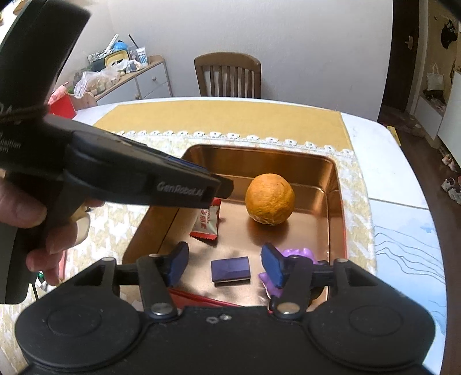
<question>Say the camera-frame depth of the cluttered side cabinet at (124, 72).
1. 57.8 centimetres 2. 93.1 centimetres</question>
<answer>2. 93.1 centimetres</answer>
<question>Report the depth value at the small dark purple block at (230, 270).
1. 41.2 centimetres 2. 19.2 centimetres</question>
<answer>2. 19.2 centimetres</answer>
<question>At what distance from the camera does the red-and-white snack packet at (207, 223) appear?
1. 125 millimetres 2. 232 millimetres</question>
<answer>2. 232 millimetres</answer>
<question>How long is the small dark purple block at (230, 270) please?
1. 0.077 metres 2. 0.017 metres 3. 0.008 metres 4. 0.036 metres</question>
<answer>4. 0.036 metres</answer>
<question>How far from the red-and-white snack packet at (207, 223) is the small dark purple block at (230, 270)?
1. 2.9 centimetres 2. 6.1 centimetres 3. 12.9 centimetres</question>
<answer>2. 6.1 centimetres</answer>
